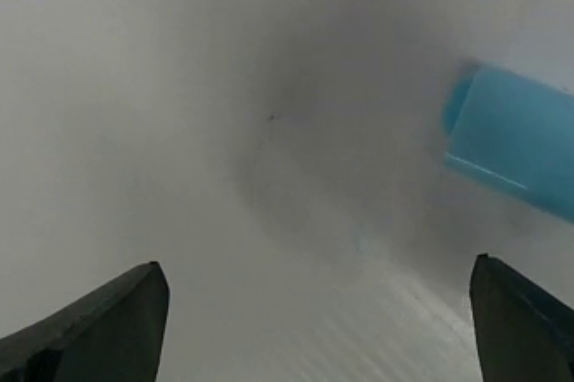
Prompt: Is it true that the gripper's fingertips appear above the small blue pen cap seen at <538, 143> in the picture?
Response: No.

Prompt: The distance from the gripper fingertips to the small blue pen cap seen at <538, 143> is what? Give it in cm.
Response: 5.4 cm.

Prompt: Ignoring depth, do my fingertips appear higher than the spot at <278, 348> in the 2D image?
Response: Yes.

